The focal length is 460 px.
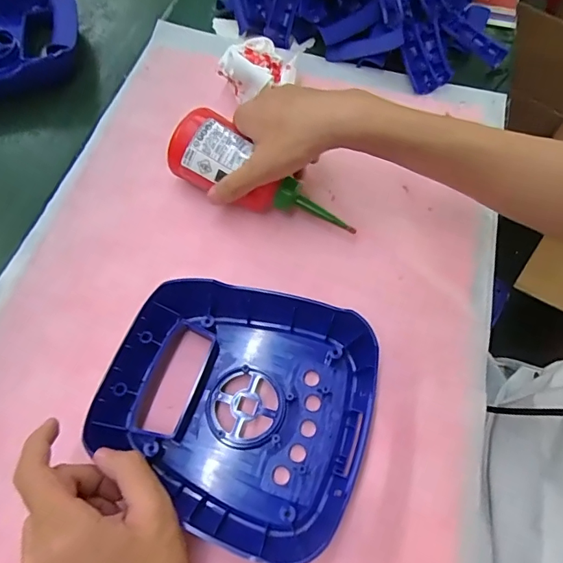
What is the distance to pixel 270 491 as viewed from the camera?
31.8 centimetres

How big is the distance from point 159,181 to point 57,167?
0.380 ft

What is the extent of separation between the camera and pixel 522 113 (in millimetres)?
1142

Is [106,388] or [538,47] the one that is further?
[538,47]

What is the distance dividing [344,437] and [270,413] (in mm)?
56

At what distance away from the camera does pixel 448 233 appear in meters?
0.42

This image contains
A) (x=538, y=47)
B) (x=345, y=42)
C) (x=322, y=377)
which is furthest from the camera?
(x=538, y=47)

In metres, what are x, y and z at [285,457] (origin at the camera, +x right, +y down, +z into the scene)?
(0.003, 0.123, 0.328)

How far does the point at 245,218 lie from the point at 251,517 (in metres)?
0.23

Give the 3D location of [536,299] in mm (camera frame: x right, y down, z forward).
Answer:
(506, 35, 907)

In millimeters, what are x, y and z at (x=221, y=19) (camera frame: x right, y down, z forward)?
(-70, -306, 531)

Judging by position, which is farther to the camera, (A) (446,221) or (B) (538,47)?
(B) (538,47)

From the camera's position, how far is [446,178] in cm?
34.7

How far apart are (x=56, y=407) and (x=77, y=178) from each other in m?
0.21

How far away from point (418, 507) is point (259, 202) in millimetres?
263

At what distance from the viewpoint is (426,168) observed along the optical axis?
0.34 metres

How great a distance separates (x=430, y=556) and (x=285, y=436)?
0.12 metres

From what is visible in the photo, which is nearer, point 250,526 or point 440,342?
point 250,526

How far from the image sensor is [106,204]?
1.355ft

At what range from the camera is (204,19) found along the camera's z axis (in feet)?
1.77

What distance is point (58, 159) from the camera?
1.508 ft

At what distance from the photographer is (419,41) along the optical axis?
0.49m

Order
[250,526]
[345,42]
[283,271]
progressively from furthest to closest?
[345,42] → [283,271] → [250,526]
